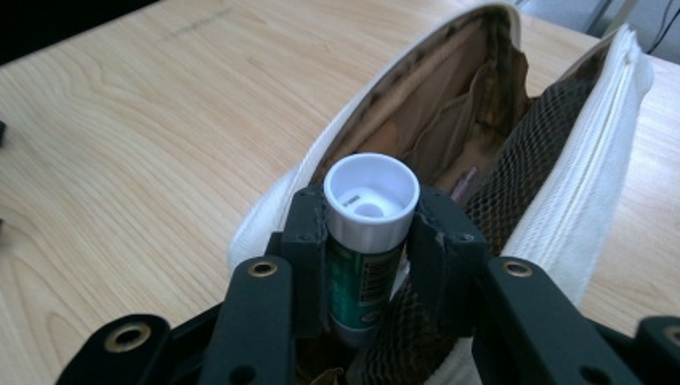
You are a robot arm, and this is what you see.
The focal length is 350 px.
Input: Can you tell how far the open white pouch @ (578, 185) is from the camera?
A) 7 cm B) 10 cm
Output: B
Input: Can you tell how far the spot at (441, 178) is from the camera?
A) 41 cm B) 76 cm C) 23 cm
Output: C
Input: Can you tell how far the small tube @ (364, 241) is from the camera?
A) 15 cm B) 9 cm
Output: B
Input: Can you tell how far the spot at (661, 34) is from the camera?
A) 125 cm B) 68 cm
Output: A
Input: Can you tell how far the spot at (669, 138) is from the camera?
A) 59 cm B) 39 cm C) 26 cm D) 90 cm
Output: C
